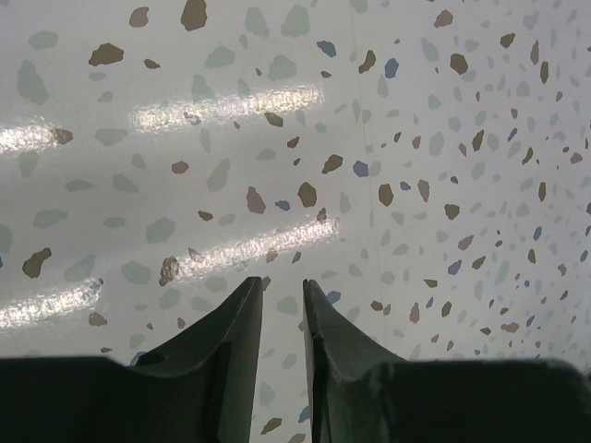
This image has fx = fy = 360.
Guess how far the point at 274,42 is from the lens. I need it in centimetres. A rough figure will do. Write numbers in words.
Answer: twenty-four centimetres
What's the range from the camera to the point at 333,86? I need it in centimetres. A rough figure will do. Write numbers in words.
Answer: twenty-six centimetres
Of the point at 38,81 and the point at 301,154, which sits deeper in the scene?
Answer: the point at 301,154
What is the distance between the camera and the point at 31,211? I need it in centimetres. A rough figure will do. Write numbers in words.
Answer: twenty centimetres
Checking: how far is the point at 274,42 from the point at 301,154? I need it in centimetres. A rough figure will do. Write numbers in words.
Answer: eight centimetres
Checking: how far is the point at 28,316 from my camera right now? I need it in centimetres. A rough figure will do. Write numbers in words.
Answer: twenty-one centimetres
